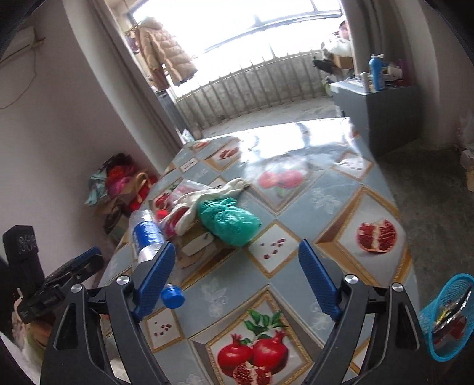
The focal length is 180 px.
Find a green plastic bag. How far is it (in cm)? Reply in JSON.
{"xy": [234, 225], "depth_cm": 24.4}
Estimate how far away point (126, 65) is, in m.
0.95
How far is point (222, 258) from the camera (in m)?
0.26
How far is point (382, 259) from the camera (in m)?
0.15
